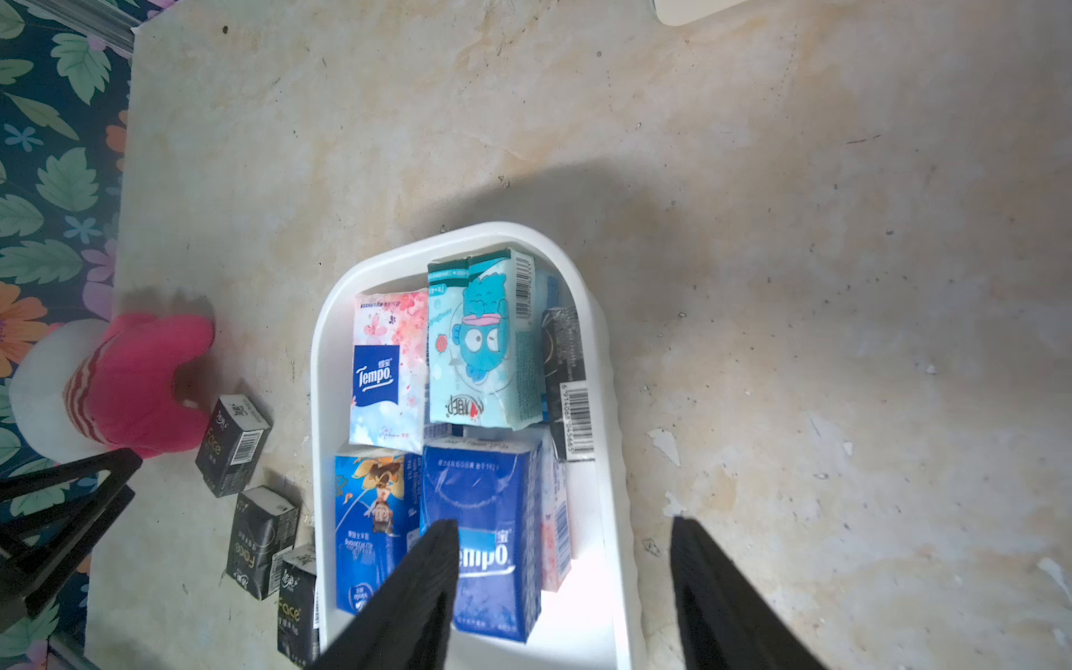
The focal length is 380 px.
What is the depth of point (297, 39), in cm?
33.4
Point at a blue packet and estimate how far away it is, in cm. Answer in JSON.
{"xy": [482, 478], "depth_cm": 16.1}
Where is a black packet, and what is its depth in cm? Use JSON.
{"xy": [236, 434], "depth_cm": 29.7}
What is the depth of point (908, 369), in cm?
15.7
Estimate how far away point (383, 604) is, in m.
0.065
